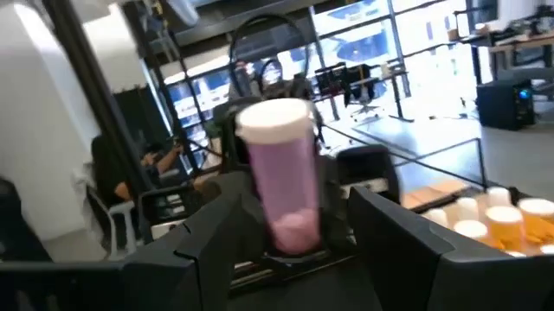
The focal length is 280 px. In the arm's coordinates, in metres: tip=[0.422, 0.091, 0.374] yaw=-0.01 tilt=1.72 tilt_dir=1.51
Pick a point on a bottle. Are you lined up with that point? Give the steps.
Bottle: at (285, 176)
Going straight down, the gripper lands at: (302, 201)
Gap right in the image ~ -0.003 m
Gap up in the image ~ -0.004 m
Image right, in the arm's axes = (cos(yaw), sin(yaw)) = (cos(-0.01), sin(-0.01)) = (1.000, -0.010)
Image up, in the arm's axes = (-sin(yaw), cos(yaw)) = (0.010, 1.000)
Move = gap right * image right + gap up * image up = -0.003 * (1.000, -0.010) + (-0.004) * (0.010, 1.000) = (-0.003, -0.004) m
Target = tip + move = (0.422, 0.091) + (-0.003, -0.004) = (0.419, 0.087) m
Length of the move = sqrt((-0.003)**2 + (-0.004)**2) = 0.005 m
Lined up (within 0.02 m)? 0.005 < 0.02, so yes
